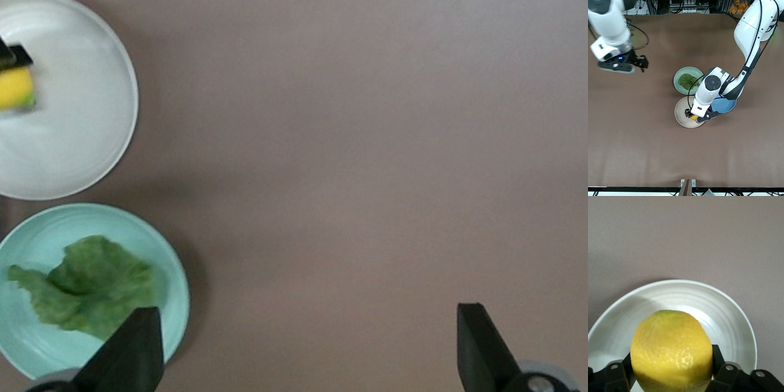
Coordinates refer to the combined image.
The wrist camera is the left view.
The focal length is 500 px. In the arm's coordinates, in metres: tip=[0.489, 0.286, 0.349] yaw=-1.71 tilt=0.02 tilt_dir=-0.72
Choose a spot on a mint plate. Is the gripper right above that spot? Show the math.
Mint plate: pixel (158, 262)
Going straight down, the gripper lands at: (326, 155)
Gap right in the picture ≈ -0.169 m
Gap up in the picture ≈ -0.101 m
Picture right, in the arm's axes = (cos(yaw), sin(yaw)) = (cos(-1.71), sin(-1.71)) = (-0.139, -0.990)
Picture up, in the arm's axes = (-sin(yaw), cos(yaw)) = (0.990, -0.139)
Move = gap right × picture right + gap up × picture up = -0.169 × (-0.139, -0.990) + (-0.101) × (0.990, -0.139) = (-0.076, 0.181) m
Target = tip + move = (0.489, 0.286) + (-0.076, 0.181) = (0.413, 0.467) m
Length of the move = √((-0.076)² + 0.181²) = 0.196 m
Lined up (within 0.02 m)? 0.196 ≥ 0.02, so no
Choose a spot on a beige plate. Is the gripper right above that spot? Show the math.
Beige plate: pixel (77, 107)
Going straight down, the gripper lands at: (326, 155)
Gap right in the picture ≈ -0.246 m
Gap up in the picture ≈ 0.051 m
Picture right, in the arm's axes = (cos(yaw), sin(yaw)) = (cos(-1.71), sin(-1.71)) = (-0.139, -0.990)
Picture up, in the arm's axes = (-sin(yaw), cos(yaw)) = (0.990, -0.139)
Move = gap right × picture right + gap up × picture up = -0.246 × (-0.139, -0.990) + 0.051 × (0.990, -0.139) = (0.085, 0.236) m
Target = tip + move = (0.489, 0.286) + (0.085, 0.236) = (0.574, 0.522) m
Length of the move = √(0.085² + 0.236²) = 0.251 m
Lined up (within 0.02 m)? 0.251 ≥ 0.02, so no
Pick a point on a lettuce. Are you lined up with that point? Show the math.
Lettuce: pixel (90, 284)
Going straight down, the gripper lands at: (326, 155)
Gap right in the picture ≈ -0.240 m
Gap up in the picture ≈ -0.125 m
Picture right, in the arm's axes = (cos(yaw), sin(yaw)) = (cos(-1.71), sin(-1.71)) = (-0.139, -0.990)
Picture up, in the arm's axes = (-sin(yaw), cos(yaw)) = (0.990, -0.139)
Move = gap right × picture right + gap up × picture up = -0.240 × (-0.139, -0.990) + (-0.125) × (0.990, -0.139) = (-0.090, 0.255) m
Target = tip + move = (0.489, 0.286) + (-0.090, 0.255) = (0.399, 0.541) m
Length of the move = √((-0.090)² + 0.255²) = 0.270 m
Lined up (within 0.02 m)? 0.270 ≥ 0.02, so no
